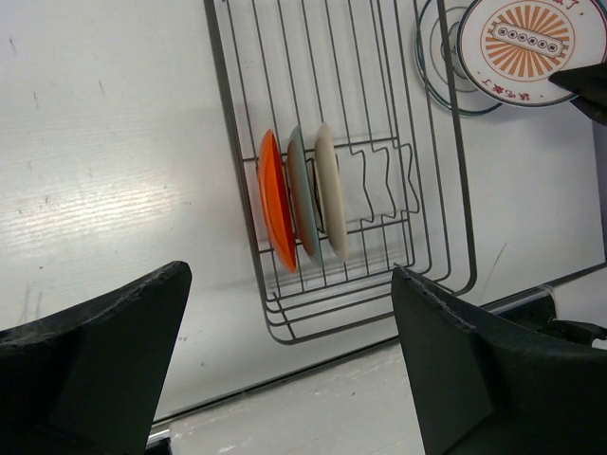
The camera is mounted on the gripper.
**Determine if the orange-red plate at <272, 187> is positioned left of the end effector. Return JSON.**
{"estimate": true}

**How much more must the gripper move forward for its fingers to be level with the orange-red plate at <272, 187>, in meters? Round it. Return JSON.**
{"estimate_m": 0.15}

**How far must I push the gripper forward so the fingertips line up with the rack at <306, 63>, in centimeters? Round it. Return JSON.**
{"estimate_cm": 37}

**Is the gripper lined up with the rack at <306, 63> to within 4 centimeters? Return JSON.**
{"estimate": false}

